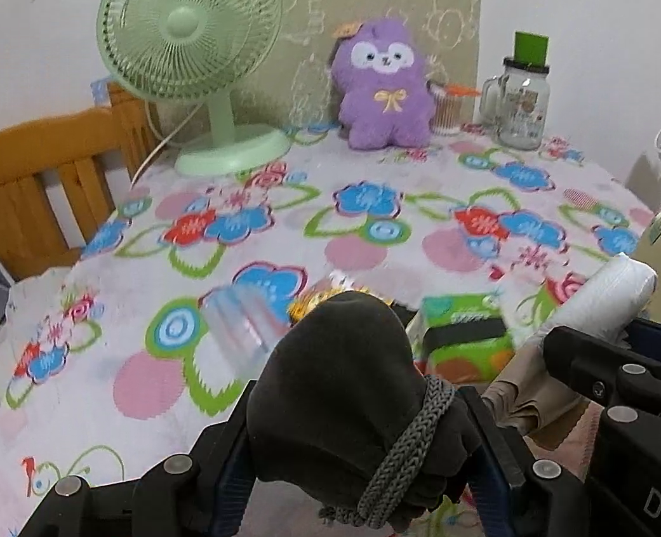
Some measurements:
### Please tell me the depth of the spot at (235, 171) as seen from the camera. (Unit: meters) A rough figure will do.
0.50 m

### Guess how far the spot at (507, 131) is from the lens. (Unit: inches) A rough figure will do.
21 in

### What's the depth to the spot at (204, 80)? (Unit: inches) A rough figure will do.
16 in

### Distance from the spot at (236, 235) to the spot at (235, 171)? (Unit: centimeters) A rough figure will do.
16 cm

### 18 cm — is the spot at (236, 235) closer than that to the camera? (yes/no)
no

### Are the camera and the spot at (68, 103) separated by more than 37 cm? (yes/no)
yes

